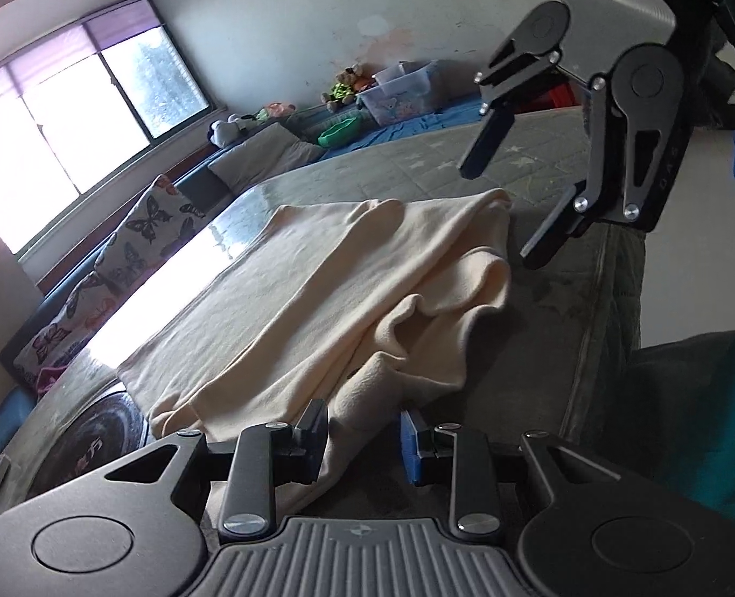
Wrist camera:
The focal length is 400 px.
> Looking at this photo, what's the depth of point (x=180, y=184) (m)? No need to be exact.
Roughly 1.99 m from the viewpoint.
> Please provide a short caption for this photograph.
Robotic grippers beside a rumpled cloth
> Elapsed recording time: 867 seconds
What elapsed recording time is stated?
The stated elapsed recording time is 867 seconds.
> does the camera sit more than 0.5 m from the cream garment at (x=338, y=300)
(Y/N)
N
> How far does the camera sit from the table at (x=564, y=160) (m)? No need to be exact.
Estimated at 0.30 m.
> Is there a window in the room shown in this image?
Yes, there is.
> What is the direct line distance between the cream garment at (x=338, y=300) and the table at (x=564, y=160) (m)? No need to be exact.
They're about 0.23 m apart.
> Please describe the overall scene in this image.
A cream-coloured cloth lies partly folded on a dark quilted surface, with a dark gripper in the foreground and another at the upper right. Behind it are butterfly-patterned cushions beneath a bright window, along with a plastic bin and soft toys. The view is tilted.
